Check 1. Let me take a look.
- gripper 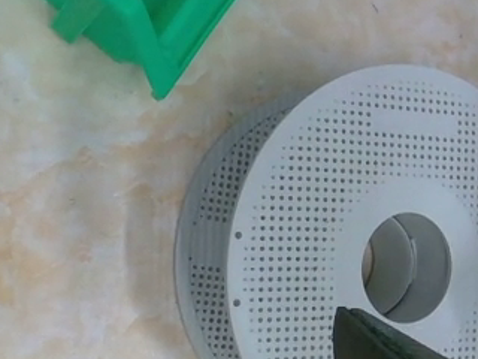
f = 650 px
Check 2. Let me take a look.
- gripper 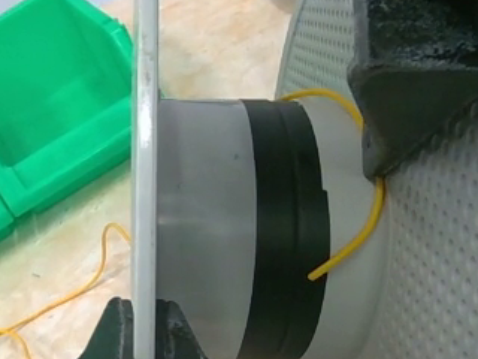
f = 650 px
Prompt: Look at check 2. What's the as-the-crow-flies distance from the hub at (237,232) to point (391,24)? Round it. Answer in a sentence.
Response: As the crow flies, the hub at (237,232) to point (391,24) is 8 cm.

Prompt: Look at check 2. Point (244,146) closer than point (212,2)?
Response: Yep

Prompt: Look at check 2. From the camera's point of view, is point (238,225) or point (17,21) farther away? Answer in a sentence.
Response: Comparing point (238,225) and point (17,21), the more distant object is point (17,21).

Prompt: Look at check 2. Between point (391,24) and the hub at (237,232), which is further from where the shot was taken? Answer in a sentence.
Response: For the hub at (237,232) versus point (391,24), the deeper object is the hub at (237,232).

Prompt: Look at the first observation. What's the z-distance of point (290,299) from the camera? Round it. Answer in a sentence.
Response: From the lens, point (290,299) is about 30 cm away.

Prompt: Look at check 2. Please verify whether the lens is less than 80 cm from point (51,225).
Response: Yep

